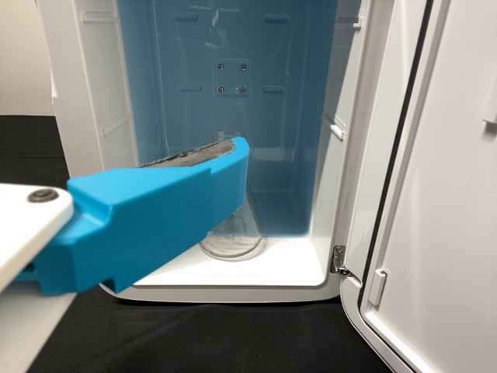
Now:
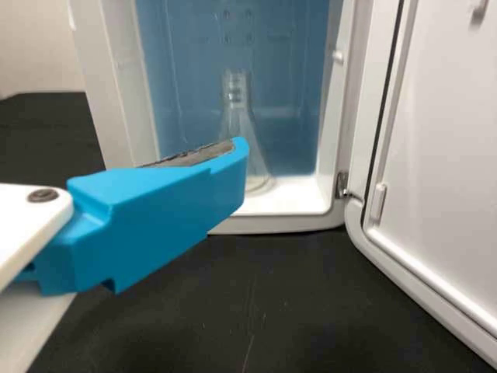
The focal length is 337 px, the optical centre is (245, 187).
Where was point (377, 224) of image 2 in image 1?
[376, 309]
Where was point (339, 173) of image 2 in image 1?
[336, 246]
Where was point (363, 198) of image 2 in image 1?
[361, 279]
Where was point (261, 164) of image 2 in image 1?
[251, 223]
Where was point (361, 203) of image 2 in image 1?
[359, 284]
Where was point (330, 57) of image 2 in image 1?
[327, 127]
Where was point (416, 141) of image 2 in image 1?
[420, 236]
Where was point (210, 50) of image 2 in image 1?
[203, 100]
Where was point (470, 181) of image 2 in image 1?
[479, 292]
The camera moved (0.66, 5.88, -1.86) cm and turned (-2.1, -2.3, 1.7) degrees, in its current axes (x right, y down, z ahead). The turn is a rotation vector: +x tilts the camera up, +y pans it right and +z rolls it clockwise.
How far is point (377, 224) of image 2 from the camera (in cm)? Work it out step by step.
In image 1: (376, 309)
Lens distortion: small
Without the rotation = (376, 309) rotated by (2.1, 2.3, -1.7) degrees = (394, 293)
Parallax in y = 293 − 224 = 69 px
Pixels from centre = 293 − 187 = 106 px
Depth = (focal length × move down − pixels from centre × move ahead) / parallax = (337 × 5.88 − 106 × (-1.86)) / 69 = (1981.56 − (-197.16)) / 69 = 2178.72 / 69 = 31.6 cm
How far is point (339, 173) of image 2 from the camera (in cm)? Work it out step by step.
In image 1: (336, 246)
Lens distortion: small
Without the rotation = (336, 246) rotated by (2.1, 2.3, -1.7) degrees = (352, 231)
Parallax in y = 231 − 173 = 58 px
Pixels from centre = 231 − 187 = 44 px
Depth = (focal length × move down − pixels from centre × move ahead) / parallax = (337 × 5.88 − 44 × (-1.86)) / 58 = (1981.56 − (-81.84)) / 58 = 2063.4 / 58 = 35.6 cm
